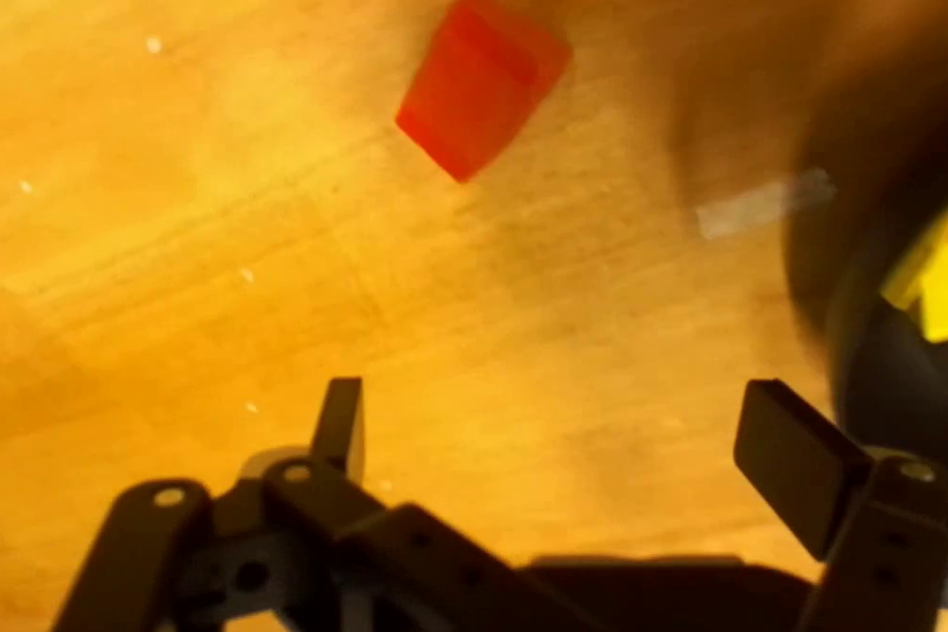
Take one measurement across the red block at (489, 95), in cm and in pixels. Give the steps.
Actual size ≈ 3.3 cm
Edges: (429, 50), (525, 122)
Size in pixels = √((525 - 429)² + (122 - 50)²) = 120 px
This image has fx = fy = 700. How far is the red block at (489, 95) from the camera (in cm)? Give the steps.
Distance = focal length · actual size / size in pixels = 700 · 3.3 / 120 = 19.2 cm
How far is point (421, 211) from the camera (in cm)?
25.1
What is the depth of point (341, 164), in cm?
24.4
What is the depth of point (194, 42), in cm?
22.6
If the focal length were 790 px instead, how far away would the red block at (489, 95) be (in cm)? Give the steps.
Distance = focal length · actual size / size in pixels = 790 · 3.3 / 120 = 21.7 cm
